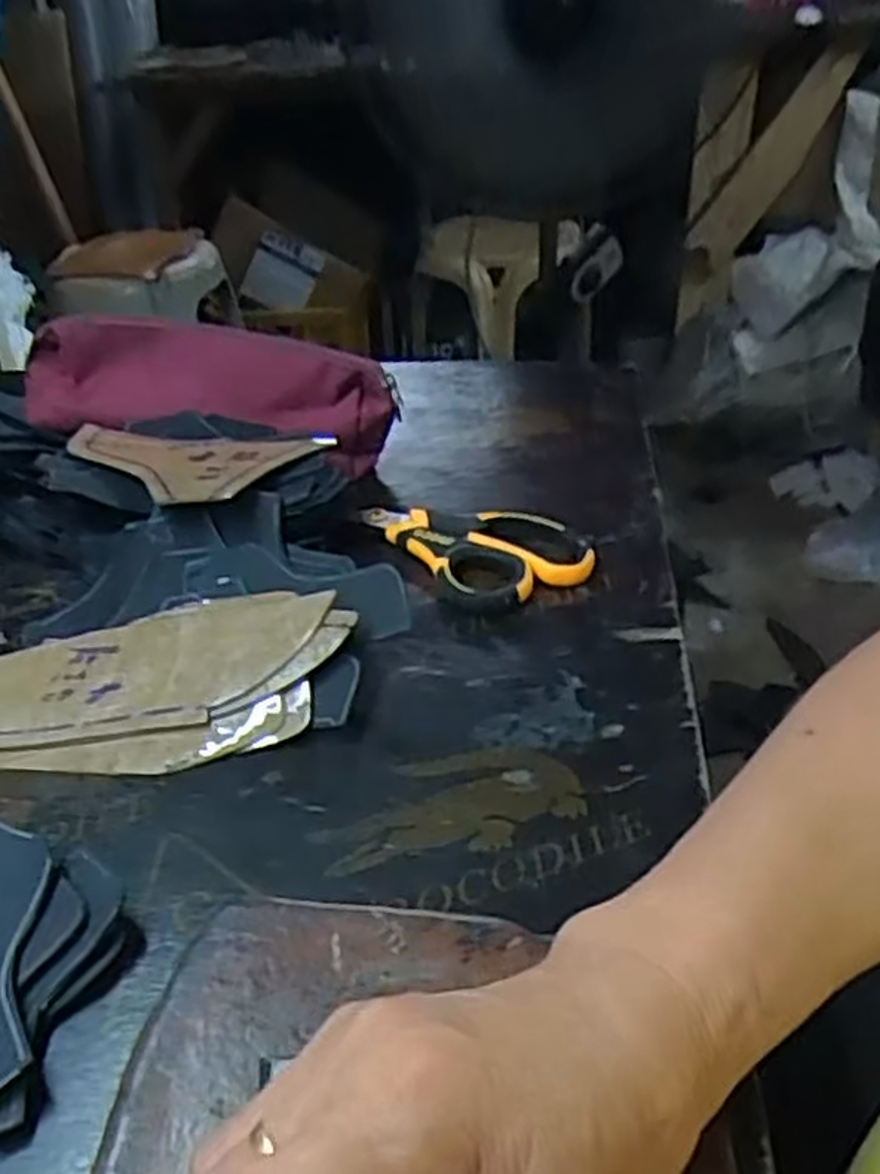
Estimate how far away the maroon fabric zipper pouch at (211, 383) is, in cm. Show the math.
Edges: (29, 363), (395, 418)
True size ≈ 23.0 cm
Size in the image = √((395 − 29)² + (418 − 363)²) = 370 px
Focal length ≈ 1010 px
Distance = focal length × true size ÷ size in the image = 1010 × 23.0 ÷ 370 = 62.8 cm
